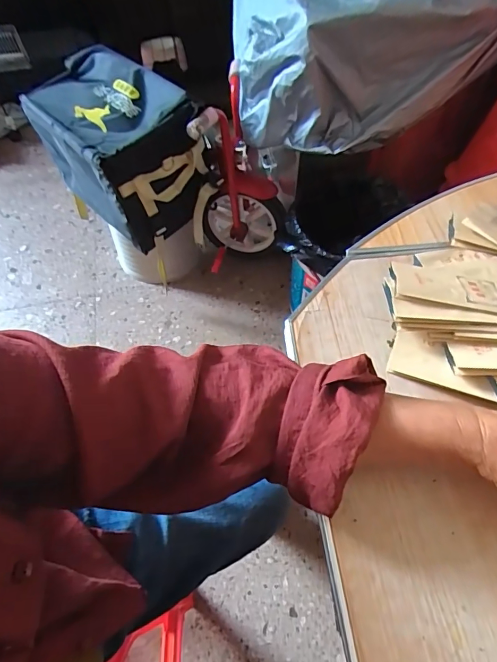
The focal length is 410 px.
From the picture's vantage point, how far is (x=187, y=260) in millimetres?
1283

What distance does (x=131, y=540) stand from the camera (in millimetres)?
461

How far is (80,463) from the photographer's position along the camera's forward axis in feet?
0.812

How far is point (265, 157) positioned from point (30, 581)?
141.4 cm

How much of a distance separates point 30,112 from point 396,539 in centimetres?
118.5

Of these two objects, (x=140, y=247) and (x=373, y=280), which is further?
(x=140, y=247)

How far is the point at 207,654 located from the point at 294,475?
818 millimetres

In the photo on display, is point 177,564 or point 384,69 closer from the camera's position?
point 177,564

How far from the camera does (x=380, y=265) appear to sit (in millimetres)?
406

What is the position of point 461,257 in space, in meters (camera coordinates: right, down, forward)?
(0.202, -0.070, 0.393)

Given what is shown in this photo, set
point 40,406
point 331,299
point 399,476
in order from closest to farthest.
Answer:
point 40,406, point 399,476, point 331,299

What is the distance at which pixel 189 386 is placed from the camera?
282 mm

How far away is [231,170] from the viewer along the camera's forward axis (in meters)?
1.113

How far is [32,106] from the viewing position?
3.276 ft

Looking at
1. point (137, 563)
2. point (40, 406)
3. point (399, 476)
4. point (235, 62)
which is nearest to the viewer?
point (40, 406)

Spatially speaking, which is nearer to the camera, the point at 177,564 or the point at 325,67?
the point at 177,564

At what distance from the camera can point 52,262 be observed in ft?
4.618

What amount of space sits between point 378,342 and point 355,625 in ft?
0.674

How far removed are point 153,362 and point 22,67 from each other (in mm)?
1753

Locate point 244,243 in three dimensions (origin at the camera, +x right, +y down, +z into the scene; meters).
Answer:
(-0.013, -0.286, 1.356)

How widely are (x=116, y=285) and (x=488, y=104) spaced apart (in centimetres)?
112.9

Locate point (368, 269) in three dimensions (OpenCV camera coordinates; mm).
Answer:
(118, -61, 406)

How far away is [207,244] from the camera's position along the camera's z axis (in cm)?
140.6
